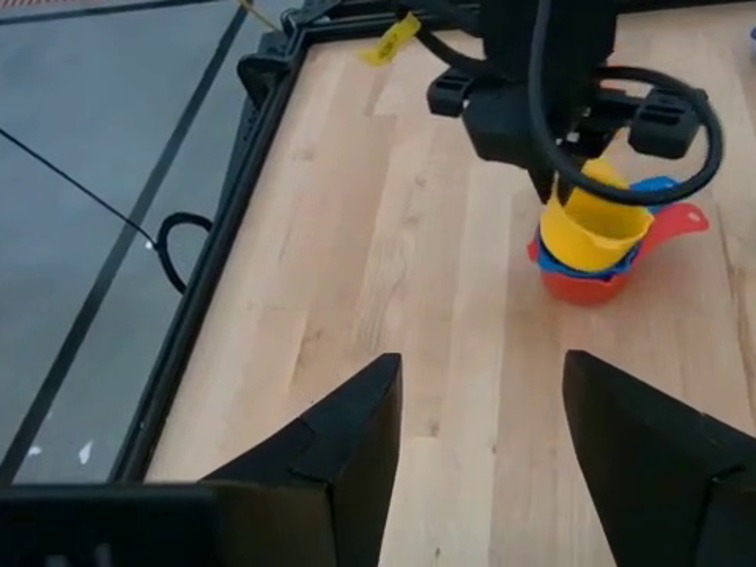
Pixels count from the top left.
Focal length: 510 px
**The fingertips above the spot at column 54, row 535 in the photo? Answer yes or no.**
Yes.

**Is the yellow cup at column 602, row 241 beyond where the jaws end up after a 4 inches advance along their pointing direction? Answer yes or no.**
Yes.

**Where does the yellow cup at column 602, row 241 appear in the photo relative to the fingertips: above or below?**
The yellow cup at column 602, row 241 appears above the fingertips in the photo.

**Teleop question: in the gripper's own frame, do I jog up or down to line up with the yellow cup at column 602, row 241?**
Move the gripper down.

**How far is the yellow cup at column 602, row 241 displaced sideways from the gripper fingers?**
Probably 10.4 centimetres right.

